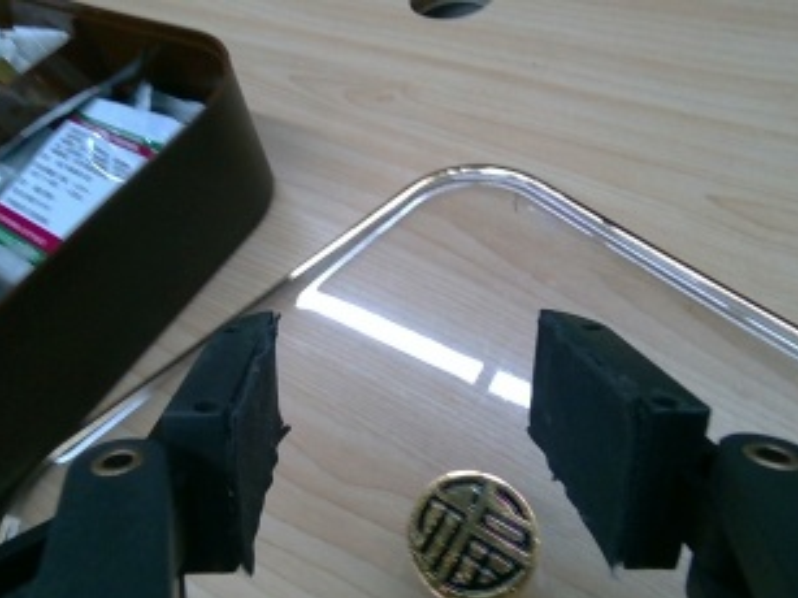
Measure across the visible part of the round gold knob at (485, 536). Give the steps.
Physical size: about 3.1 cm
Edge pixels: (409, 536), (536, 536)
Apparent size = 536 - 409 = 127 px
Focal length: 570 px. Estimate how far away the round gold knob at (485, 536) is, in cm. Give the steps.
Depth = focal length * physical size / apparent size = 570 * 3.1 / 127 = 13.9 cm
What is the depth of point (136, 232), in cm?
19.8
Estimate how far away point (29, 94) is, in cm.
27.2
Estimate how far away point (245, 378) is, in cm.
8.2
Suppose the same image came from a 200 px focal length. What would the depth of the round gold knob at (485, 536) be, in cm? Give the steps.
Depth = focal length * physical size / apparent size = 200 * 3.1 / 127 = 4.9 cm
